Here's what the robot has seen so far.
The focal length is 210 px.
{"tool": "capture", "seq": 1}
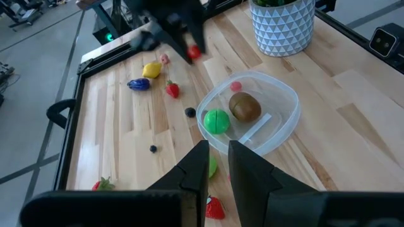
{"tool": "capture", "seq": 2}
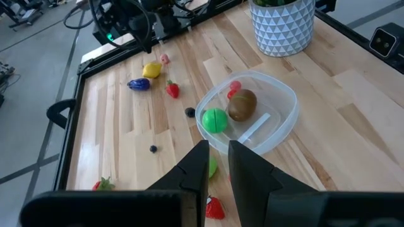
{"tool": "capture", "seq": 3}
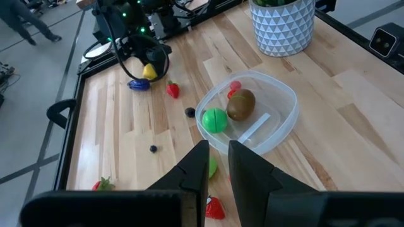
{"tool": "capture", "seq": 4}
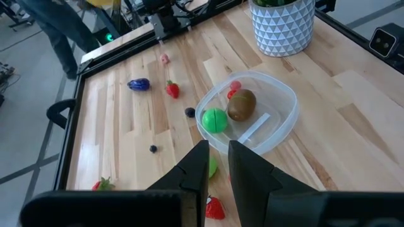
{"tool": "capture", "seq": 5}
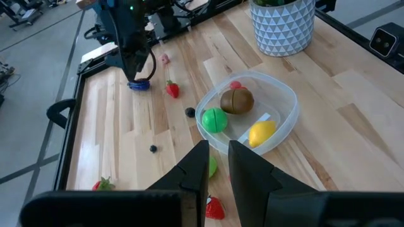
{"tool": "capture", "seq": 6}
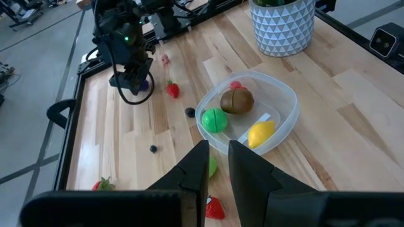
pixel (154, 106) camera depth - 52 centimetres
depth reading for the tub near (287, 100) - 41 centimetres
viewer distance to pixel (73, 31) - 359 centimetres
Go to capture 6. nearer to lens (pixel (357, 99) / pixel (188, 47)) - pixel (357, 99)
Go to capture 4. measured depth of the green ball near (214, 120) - 37 centimetres
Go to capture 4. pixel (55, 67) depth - 297 centimetres
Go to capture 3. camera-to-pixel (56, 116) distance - 62 centimetres
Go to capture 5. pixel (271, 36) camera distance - 44 centimetres
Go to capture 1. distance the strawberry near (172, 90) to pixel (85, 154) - 27 centimetres
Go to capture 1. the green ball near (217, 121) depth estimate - 37 centimetres
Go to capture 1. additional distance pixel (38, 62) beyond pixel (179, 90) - 276 centimetres
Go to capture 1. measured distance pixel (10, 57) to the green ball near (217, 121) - 517 centimetres
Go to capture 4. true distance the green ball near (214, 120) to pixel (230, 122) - 6 centimetres
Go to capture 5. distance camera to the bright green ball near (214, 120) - 37 centimetres
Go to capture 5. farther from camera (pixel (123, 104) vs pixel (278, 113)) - pixel (123, 104)
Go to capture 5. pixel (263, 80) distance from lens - 46 centimetres
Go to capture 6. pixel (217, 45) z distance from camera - 59 centimetres
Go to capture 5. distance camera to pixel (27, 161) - 195 centimetres
